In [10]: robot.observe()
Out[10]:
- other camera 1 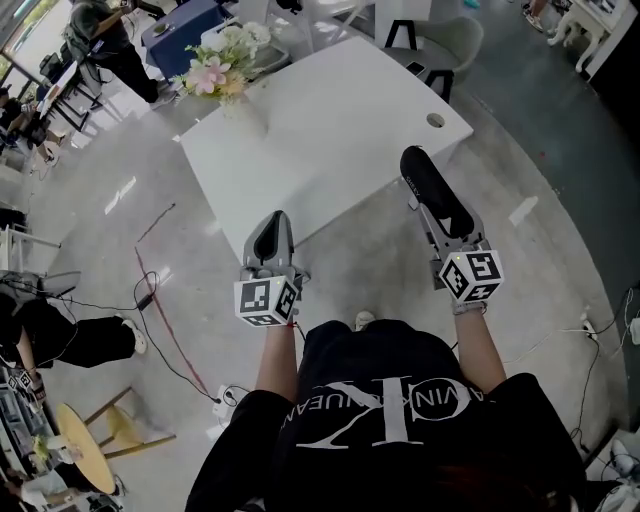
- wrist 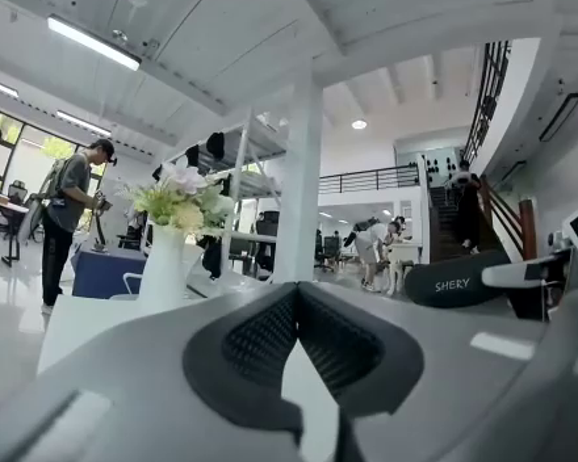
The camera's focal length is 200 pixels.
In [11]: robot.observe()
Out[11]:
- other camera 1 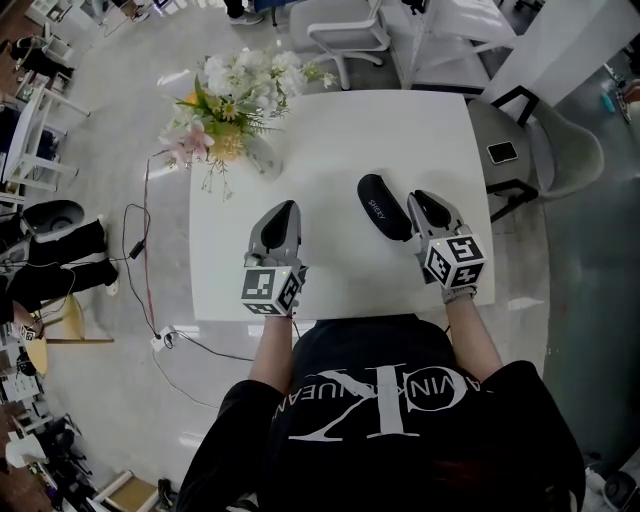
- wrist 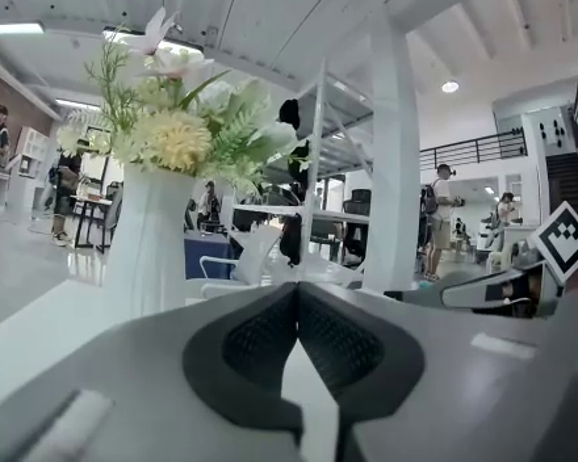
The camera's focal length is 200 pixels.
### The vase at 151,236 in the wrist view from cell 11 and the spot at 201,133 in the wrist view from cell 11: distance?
11cm

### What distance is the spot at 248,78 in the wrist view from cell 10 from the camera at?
200cm

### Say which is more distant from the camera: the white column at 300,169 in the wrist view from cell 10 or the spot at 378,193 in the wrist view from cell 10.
the spot at 378,193 in the wrist view from cell 10

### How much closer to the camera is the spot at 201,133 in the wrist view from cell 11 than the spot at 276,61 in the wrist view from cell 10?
155cm

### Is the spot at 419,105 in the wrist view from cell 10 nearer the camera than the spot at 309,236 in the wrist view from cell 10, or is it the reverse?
the spot at 309,236 in the wrist view from cell 10

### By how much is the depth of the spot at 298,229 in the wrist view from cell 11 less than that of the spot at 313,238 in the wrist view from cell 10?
58cm

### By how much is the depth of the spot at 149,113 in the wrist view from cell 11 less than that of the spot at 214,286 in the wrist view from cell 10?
118cm

